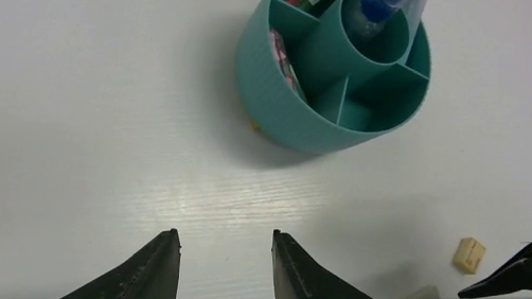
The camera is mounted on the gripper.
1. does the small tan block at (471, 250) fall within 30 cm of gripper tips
nope
